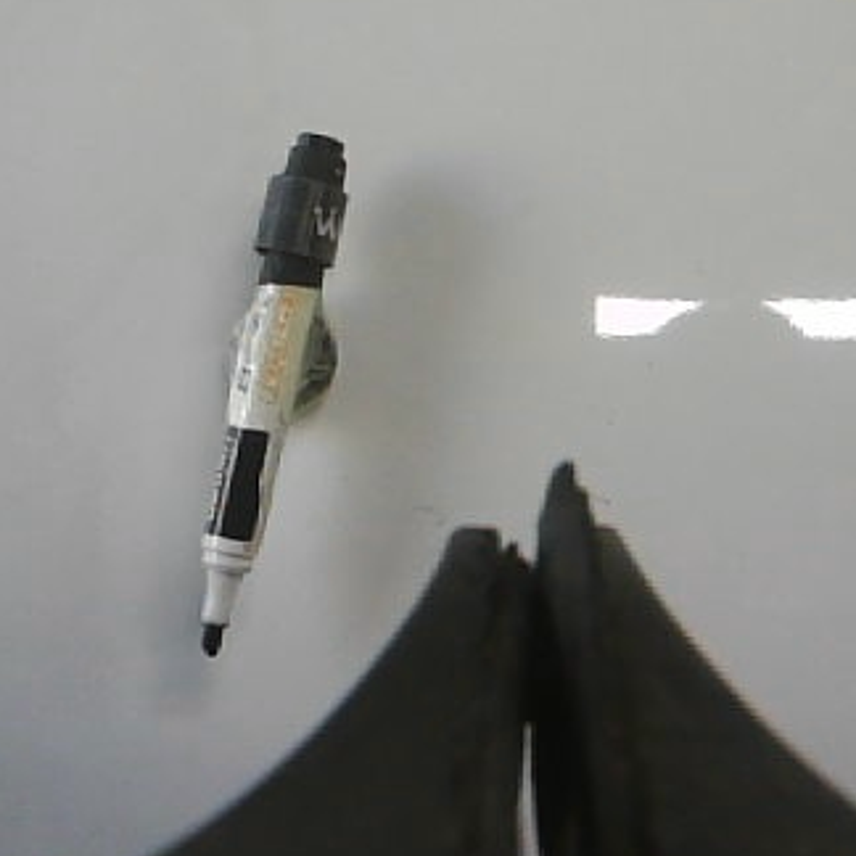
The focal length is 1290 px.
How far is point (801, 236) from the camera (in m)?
0.369
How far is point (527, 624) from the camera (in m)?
0.115
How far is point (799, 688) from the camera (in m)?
0.356
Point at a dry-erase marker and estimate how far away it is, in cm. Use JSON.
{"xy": [268, 392], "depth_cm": 33.9}
